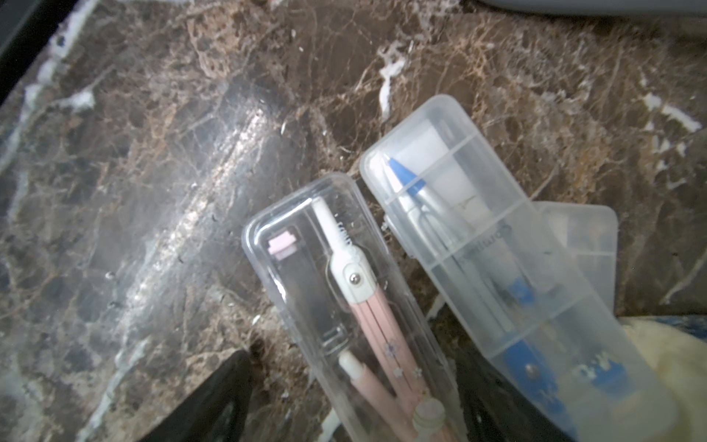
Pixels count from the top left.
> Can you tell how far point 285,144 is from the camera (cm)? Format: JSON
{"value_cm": 10}
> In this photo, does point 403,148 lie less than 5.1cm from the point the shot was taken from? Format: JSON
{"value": false}
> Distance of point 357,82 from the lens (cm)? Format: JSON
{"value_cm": 11}
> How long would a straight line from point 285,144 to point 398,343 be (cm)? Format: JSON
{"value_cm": 9}
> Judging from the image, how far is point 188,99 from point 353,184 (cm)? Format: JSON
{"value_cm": 7}
